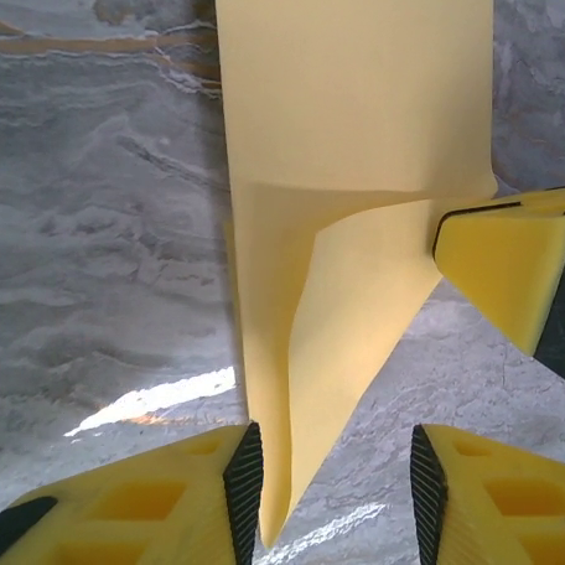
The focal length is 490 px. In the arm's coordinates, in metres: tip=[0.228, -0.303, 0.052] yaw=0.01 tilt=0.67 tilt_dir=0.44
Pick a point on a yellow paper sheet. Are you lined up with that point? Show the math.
Yellow paper sheet: at (357, 70)
Spot straight below the gripper: (248, 384)
Gap right in the picture: about 0.033 m
Gap up in the picture: about 0.079 m
Picture right, in the arm's axes = (cos(yaw), sin(yaw)) = (cos(0.01), sin(0.01)) = (1.000, 0.010)
Picture up, in the arm's axes = (-sin(yaw), cos(yaw)) = (-0.010, 1.000)
Move = gap right * picture right + gap up * picture up = 0.033 * (1.000, 0.010) + 0.079 * (-0.010, 1.000) = (0.032, 0.079) m
Goal = tip + move = (0.228, -0.303) + (0.032, 0.079) = (0.260, -0.224) m
Length of the move = sqrt(0.032^2 + 0.079^2) = 0.085 m
Lined up (within 0.02 m)? 0.085 >= 0.02, so no
